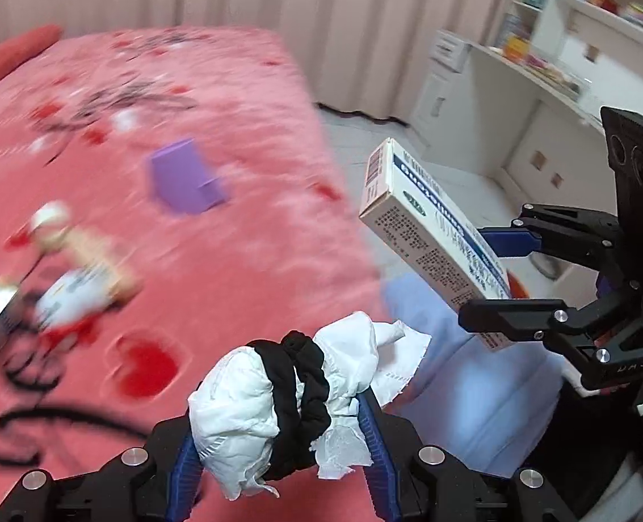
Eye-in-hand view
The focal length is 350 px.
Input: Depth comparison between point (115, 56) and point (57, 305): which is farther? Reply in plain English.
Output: Looks like point (115, 56).
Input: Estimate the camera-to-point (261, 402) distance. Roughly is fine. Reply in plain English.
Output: Its depth is about 0.08 metres.
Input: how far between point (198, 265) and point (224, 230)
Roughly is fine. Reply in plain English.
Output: Just about 0.05 metres.
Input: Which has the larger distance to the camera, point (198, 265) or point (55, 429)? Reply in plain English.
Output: Farther: point (198, 265)
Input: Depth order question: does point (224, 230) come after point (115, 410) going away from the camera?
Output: Yes
